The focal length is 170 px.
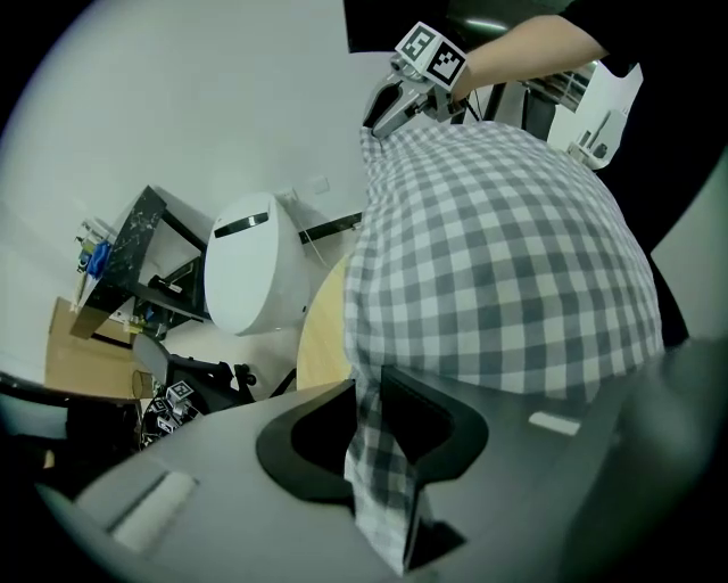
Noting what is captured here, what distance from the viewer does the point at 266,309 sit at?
58.0 centimetres

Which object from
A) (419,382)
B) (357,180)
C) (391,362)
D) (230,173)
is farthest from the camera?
(357,180)

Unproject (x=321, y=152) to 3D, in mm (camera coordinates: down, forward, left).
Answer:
(-653, 693, 219)

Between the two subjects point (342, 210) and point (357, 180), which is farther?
point (342, 210)

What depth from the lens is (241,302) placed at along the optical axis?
1.824 feet

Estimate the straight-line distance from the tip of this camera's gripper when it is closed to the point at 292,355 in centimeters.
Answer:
95.9

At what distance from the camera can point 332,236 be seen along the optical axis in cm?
120.5

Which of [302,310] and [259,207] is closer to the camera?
[259,207]

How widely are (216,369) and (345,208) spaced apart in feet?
3.49

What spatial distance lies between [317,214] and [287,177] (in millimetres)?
309

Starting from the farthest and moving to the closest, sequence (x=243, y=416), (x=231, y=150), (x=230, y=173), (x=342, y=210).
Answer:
(x=342, y=210), (x=230, y=173), (x=231, y=150), (x=243, y=416)

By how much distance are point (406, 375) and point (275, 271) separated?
63.2 centimetres

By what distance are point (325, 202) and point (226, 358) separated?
118.2cm

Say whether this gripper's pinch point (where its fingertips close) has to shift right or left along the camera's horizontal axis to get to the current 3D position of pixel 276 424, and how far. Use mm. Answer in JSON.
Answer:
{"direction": "left", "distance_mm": 42}

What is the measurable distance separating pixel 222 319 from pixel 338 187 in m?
0.88

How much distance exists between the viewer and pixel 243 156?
559 millimetres

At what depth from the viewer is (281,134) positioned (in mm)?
552

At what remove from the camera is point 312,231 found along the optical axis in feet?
3.67

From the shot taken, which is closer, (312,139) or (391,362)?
(391,362)

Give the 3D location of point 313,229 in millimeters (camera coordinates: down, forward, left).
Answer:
(-390, 1108, 362)

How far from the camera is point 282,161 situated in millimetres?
660

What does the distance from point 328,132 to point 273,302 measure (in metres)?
0.78

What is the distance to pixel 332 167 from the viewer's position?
79.0 cm

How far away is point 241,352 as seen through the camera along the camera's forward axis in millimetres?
904

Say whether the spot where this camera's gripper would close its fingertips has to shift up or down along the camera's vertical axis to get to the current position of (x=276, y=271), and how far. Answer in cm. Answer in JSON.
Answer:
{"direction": "up", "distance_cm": 11.1}

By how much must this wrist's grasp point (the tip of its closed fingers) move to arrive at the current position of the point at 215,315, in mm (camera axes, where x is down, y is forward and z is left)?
(61, 435, 603)

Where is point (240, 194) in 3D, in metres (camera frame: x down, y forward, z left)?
(-0.475, 0.701, 0.645)
